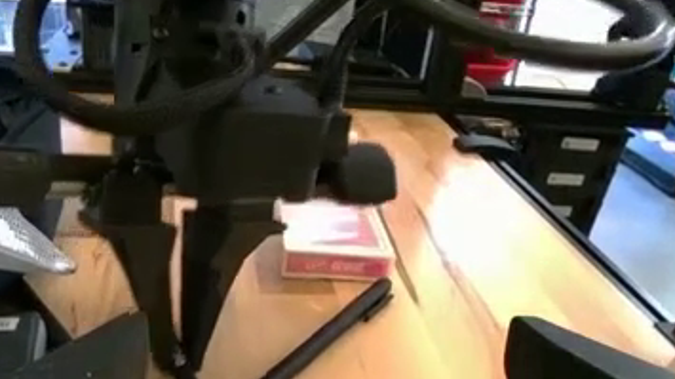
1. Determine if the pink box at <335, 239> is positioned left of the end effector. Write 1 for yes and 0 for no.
0
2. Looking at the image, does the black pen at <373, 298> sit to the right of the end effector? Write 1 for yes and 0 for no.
1
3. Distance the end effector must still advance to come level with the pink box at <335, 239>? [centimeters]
26.4 centimeters.
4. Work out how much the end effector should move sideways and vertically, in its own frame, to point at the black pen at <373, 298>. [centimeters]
Right by 4.6 centimeters, down by 9.1 centimeters.
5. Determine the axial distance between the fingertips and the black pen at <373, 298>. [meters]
0.219 meters.
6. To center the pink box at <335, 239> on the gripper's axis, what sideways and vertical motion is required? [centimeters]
Right by 2.8 centimeters, down by 7.2 centimeters.
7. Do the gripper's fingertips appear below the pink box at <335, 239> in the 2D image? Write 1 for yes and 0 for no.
1.
